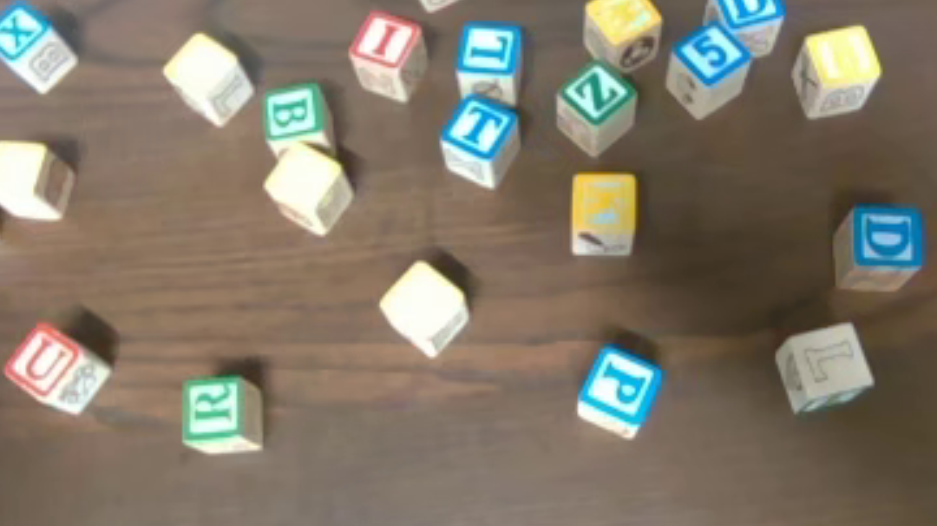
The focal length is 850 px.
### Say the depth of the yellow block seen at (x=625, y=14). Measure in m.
0.436 metres

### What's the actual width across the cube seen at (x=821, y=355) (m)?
0.035 metres

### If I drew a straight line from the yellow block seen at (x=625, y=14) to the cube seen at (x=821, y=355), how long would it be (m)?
0.203 metres

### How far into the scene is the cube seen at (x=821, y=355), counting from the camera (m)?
0.378 metres

